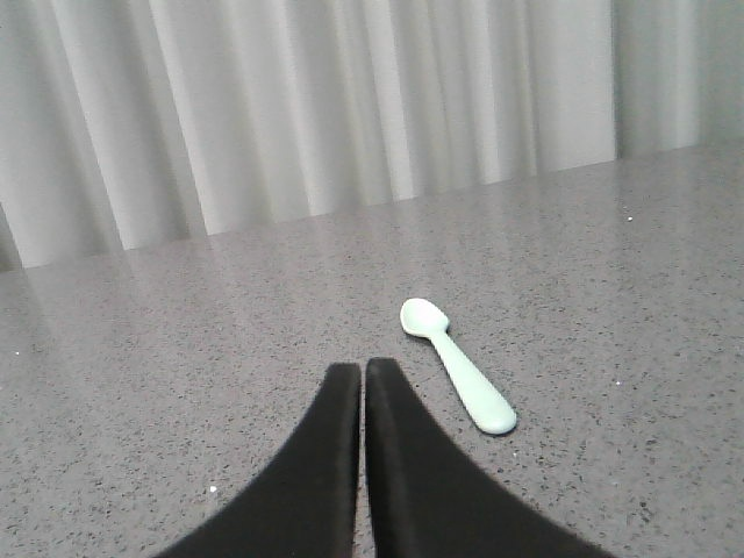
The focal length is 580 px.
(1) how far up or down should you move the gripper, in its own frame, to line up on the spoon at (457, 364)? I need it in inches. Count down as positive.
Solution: 4.9
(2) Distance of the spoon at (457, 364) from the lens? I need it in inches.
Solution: 14.3
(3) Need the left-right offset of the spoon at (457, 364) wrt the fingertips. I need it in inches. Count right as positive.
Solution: 2.6
